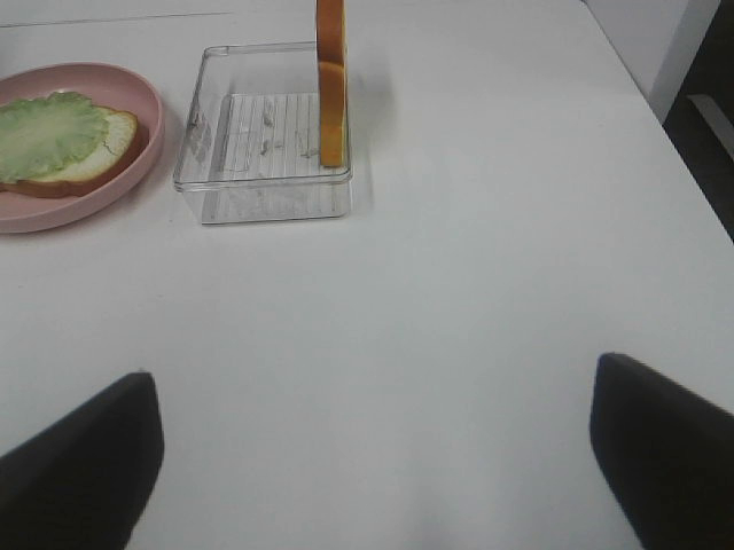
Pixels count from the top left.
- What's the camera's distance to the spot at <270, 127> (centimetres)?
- 53.3 cm.
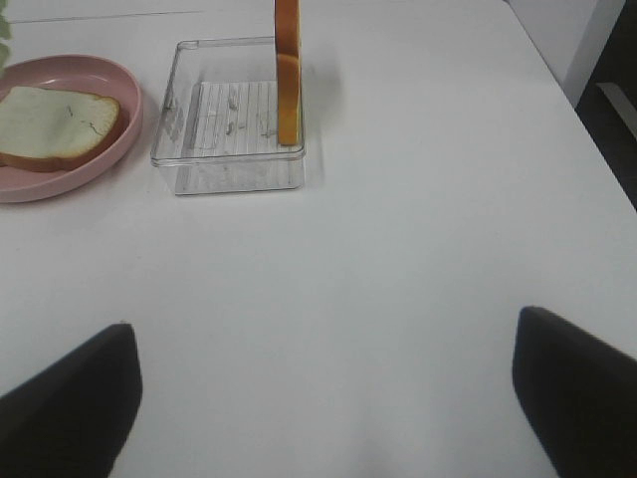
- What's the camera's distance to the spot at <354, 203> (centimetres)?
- 44.4 cm.
